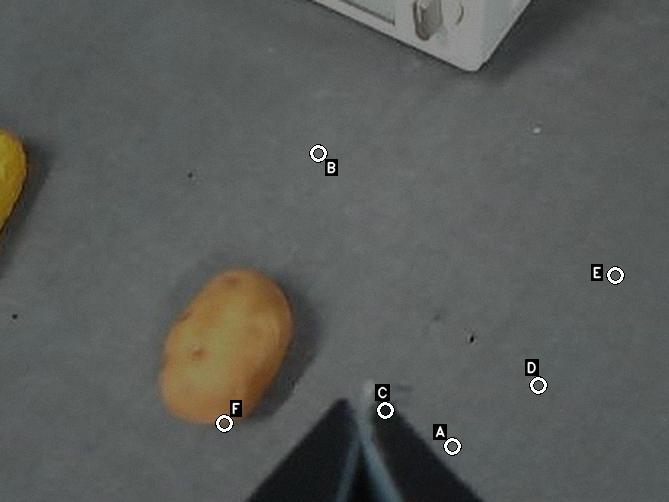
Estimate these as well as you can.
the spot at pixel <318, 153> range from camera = 60.1 centimetres
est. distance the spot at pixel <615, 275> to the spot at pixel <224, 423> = 24.9 centimetres
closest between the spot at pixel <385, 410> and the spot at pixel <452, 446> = The spot at pixel <385, 410>
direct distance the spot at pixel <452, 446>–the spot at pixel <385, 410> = 39.9 centimetres
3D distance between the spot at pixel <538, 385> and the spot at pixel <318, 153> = 20.8 centimetres
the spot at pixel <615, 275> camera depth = 54.5 centimetres
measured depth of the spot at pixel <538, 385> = 51.7 centimetres
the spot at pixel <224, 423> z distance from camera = 52.3 centimetres
